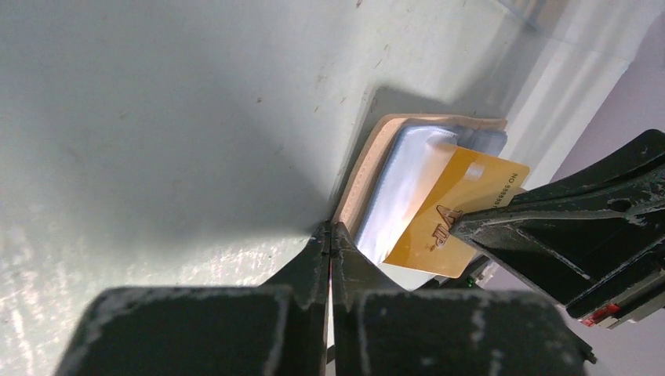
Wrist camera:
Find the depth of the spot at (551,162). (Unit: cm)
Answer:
Approx. 48.8 cm.
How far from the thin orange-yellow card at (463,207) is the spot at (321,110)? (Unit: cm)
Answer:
Approx. 11.6 cm.
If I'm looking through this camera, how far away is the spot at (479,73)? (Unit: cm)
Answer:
Approx. 17.5 cm.
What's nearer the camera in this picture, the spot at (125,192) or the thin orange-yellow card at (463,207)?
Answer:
The spot at (125,192).
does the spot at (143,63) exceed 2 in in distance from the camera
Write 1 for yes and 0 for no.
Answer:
1
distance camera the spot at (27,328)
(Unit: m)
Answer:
Approx. 0.081 m.
